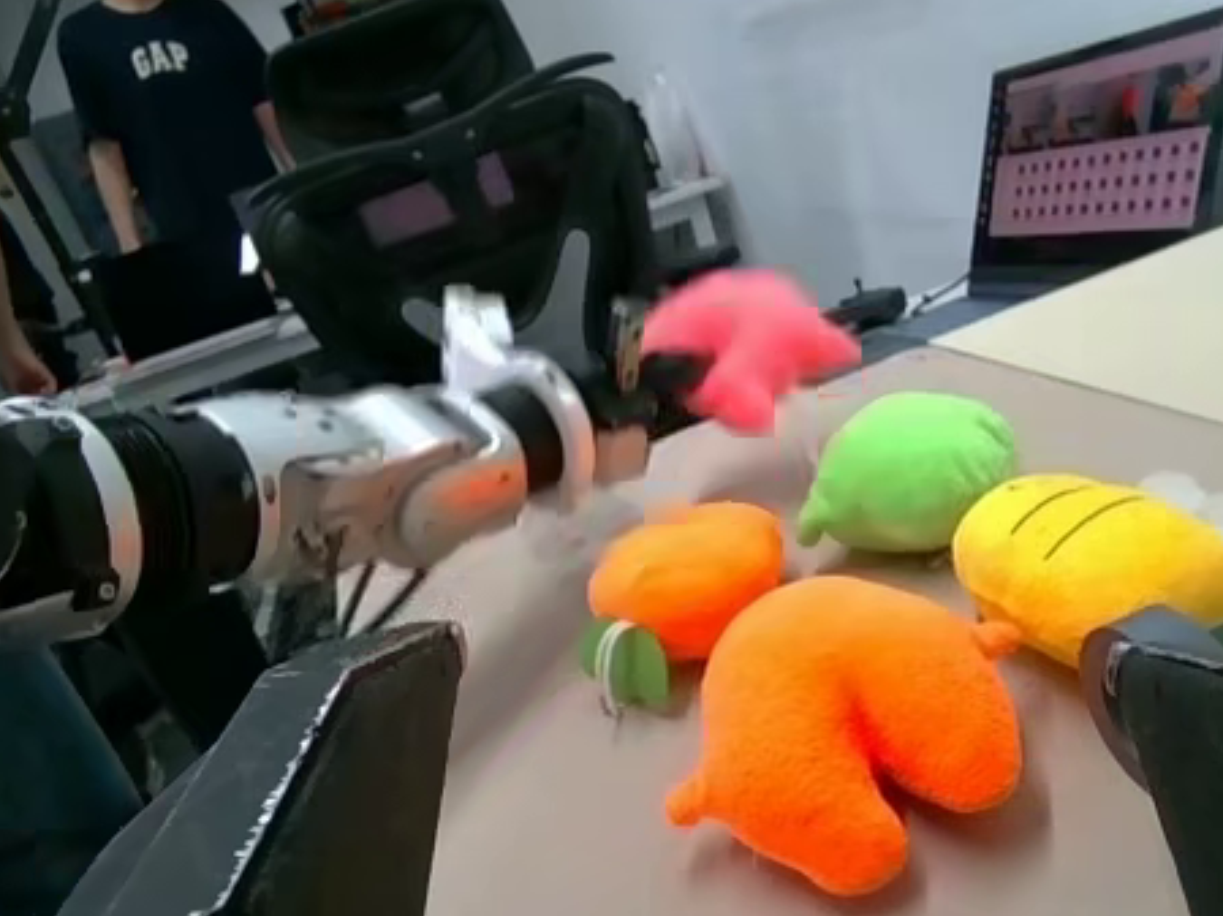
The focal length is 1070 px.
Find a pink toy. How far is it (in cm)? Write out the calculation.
Pixel: (751, 324)
Edge pixels: (691, 283), (789, 392)
Span in the image = √((789 − 691)² + (392 − 283)²) = 147 px
True span ≈ 7.0 cm
Distance from the camera = focal length × true span / span in the image = 1070 × 7.0 / 147 = 51.0 cm
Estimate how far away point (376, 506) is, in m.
0.395
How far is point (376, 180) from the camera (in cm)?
115.4
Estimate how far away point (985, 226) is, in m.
1.134
